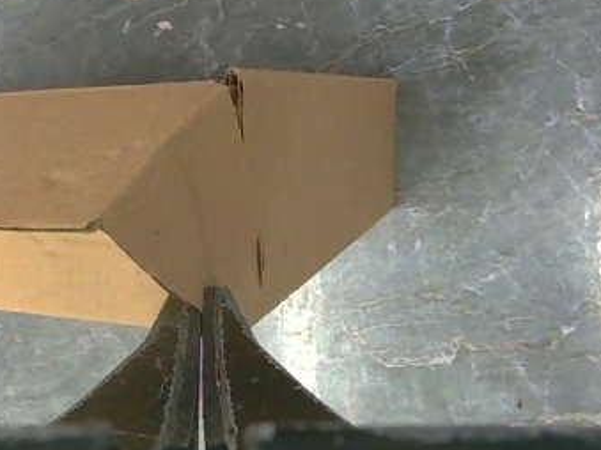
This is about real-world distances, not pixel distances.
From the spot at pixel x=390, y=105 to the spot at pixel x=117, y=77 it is 15 cm.
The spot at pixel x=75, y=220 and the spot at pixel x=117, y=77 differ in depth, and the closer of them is the spot at pixel x=75, y=220.
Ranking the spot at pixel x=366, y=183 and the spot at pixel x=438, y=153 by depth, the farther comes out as the spot at pixel x=438, y=153.
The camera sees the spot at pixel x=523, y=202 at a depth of 31 cm.
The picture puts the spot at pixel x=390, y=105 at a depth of 31 cm.
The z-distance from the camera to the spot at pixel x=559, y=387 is 32 cm.
